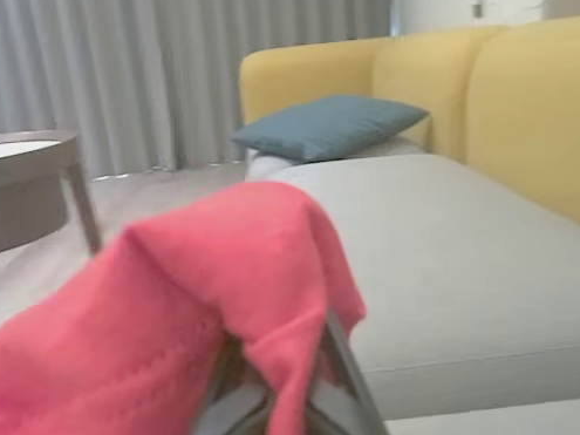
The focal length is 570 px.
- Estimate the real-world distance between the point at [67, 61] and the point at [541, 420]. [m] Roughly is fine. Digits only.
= 3.8
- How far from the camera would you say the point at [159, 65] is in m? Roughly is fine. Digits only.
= 3.7
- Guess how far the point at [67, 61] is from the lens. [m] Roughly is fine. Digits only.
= 3.7
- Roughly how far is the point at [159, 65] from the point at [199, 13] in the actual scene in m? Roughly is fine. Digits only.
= 0.4
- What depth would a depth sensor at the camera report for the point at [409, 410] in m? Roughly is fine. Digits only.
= 0.6
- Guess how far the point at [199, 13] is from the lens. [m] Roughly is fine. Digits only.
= 3.7
